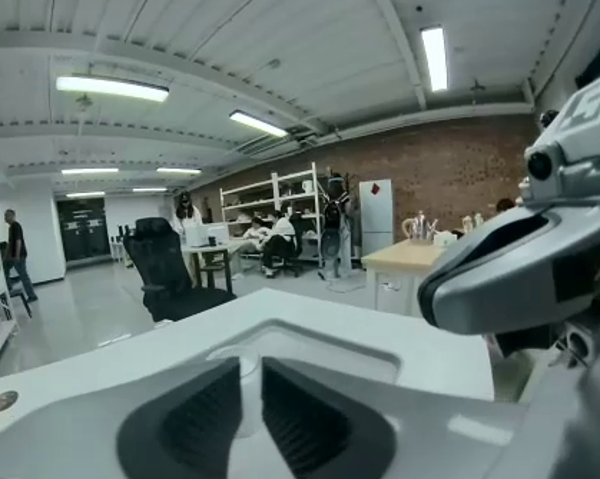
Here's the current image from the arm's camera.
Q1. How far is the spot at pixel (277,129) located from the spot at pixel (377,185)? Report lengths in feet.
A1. 5.0 feet.

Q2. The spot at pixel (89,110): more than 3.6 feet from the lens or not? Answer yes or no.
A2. Yes.

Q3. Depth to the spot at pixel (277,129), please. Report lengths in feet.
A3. 9.2 feet.

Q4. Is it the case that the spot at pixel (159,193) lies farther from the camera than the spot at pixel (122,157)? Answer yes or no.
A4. Yes.

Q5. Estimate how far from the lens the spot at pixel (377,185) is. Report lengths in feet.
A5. 9.4 feet.

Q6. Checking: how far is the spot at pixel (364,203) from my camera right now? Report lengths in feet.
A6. 9.8 feet.

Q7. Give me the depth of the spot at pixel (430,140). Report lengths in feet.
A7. 9.4 feet.

